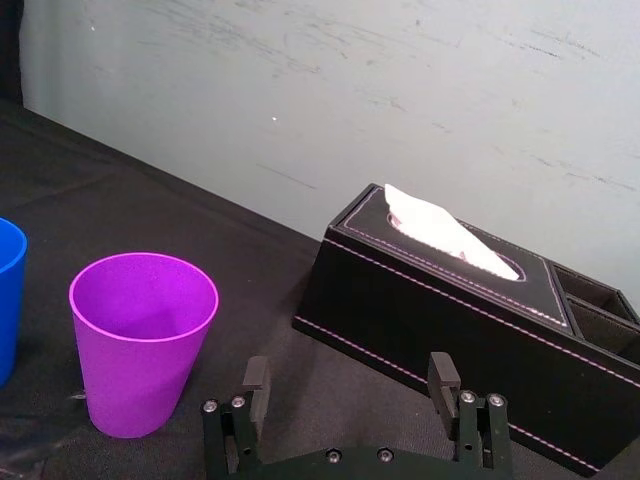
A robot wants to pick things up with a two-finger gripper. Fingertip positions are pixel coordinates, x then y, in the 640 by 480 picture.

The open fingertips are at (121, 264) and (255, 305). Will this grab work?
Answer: No

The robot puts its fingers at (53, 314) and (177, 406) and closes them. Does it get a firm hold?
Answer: Yes

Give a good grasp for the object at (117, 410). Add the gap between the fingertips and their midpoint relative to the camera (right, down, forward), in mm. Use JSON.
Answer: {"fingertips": [[42, 334], [230, 337]], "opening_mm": 85, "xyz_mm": [-89, 45, 195]}

